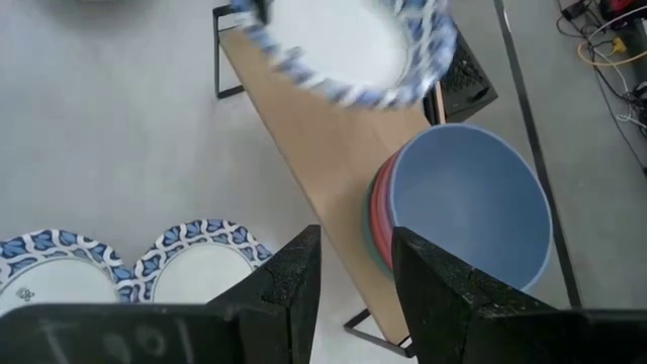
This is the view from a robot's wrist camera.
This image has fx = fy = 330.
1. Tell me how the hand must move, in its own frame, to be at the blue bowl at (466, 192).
Right 123 millimetres, down 64 millimetres, forward 198 millimetres
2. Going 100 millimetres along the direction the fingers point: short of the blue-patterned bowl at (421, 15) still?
yes
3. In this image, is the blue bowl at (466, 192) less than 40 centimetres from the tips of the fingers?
yes
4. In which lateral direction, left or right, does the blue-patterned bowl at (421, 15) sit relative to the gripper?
Right!
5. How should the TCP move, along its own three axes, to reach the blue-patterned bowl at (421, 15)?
Right 70 millimetres, up 94 millimetres, forward 224 millimetres
